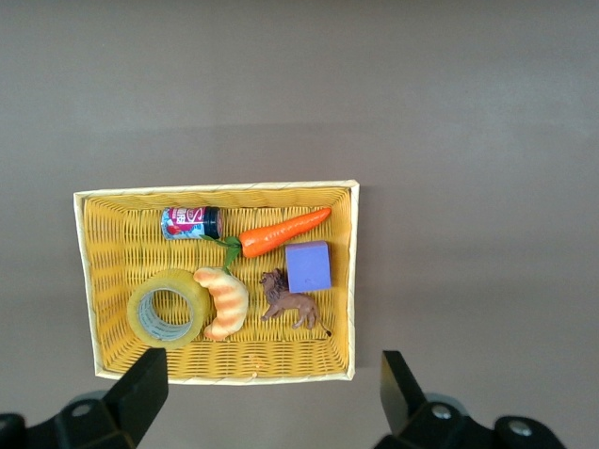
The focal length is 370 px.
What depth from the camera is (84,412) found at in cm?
10.4

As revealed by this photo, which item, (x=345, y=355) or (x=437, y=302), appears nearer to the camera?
(x=345, y=355)

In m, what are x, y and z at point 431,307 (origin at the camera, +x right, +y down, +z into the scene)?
(0.214, 0.134, 0.585)

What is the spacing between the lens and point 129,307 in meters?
0.534

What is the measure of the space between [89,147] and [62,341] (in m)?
0.324

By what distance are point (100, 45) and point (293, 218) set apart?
0.383m

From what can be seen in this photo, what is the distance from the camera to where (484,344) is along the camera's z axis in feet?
1.941

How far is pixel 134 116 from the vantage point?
1.803 ft

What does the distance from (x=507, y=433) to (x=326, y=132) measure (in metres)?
0.496

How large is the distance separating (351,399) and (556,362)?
34.4cm

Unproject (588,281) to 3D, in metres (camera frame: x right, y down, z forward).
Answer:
(0.464, 0.092, 0.576)

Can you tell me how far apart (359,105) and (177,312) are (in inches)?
17.03

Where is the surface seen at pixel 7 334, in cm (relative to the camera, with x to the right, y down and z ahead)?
(-48.3, 18.2, 60.0)

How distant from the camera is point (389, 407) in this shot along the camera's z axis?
133mm

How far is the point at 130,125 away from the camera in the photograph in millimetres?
551

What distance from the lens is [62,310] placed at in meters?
0.594

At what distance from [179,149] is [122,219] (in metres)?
0.141

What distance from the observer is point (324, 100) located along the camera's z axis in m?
0.544

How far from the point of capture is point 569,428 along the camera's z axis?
60.9 centimetres
